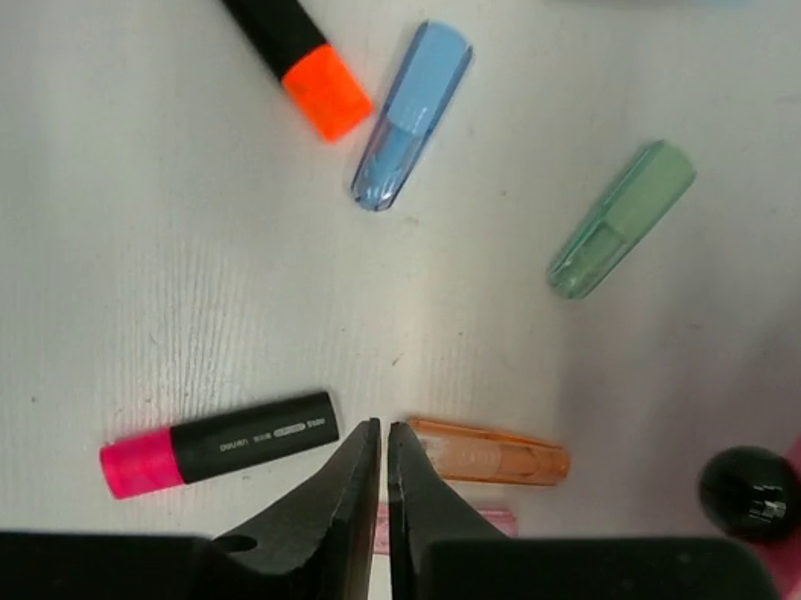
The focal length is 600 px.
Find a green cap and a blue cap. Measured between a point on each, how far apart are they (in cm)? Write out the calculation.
Green cap: at (622, 219), depth: about 27.4 cm
Blue cap: at (412, 114), depth: about 25.8 cm
Offset in the image plane: about 10.5 cm
Depth offset = 27.4 - 25.8 = 1.6 cm
Distance = sqrt(offset in the image plane^2 + depth offset^2) = sqrt(10.5^2 + 1.6^2) = 10.6 cm
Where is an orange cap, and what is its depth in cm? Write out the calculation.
Pixel: (488, 451)
Opposite edges: (482, 482), (490, 430)
Size in the image = sqrt((490 - 482)^2 + (482 - 430)^2) = 53 px
Actual size: about 2.5 cm
Depth = focal length * actual size / size in the image = 600 * 2.5 / 53 = 28.3 cm
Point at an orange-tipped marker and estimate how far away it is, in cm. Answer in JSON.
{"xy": [295, 41], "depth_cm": 24.7}
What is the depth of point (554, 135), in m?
0.278
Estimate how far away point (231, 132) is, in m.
0.264
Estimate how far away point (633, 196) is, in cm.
27.4
